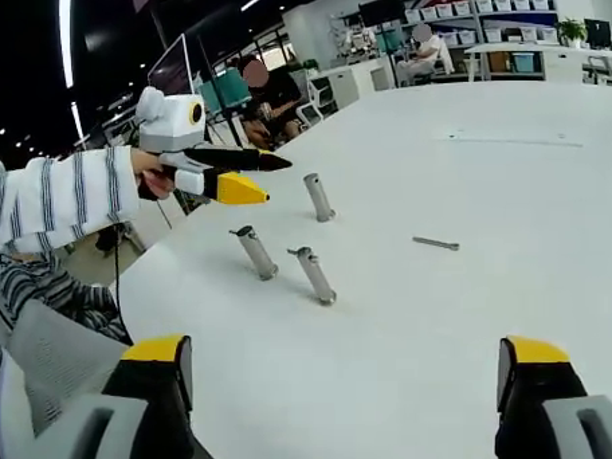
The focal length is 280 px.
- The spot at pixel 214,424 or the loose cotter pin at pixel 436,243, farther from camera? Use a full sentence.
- Depth comparison of the spot at pixel 214,424 and the loose cotter pin at pixel 436,243: the farther is the loose cotter pin at pixel 436,243.
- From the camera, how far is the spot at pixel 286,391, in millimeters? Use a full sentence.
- The z-distance from the camera to the spot at pixel 286,391 is 201 mm.
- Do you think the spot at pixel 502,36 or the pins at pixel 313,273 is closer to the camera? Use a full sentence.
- Comparing how far the spot at pixel 502,36 and the pins at pixel 313,273 are from the camera, the nearer is the pins at pixel 313,273.
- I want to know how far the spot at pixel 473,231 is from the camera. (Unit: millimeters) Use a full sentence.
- Along the camera's viewing axis, the spot at pixel 473,231 is 262 mm out.
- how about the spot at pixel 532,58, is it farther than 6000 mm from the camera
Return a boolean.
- False
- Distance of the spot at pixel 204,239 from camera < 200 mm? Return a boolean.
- False
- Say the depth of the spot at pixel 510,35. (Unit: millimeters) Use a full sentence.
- The range from the camera to the spot at pixel 510,35 is 2852 mm.
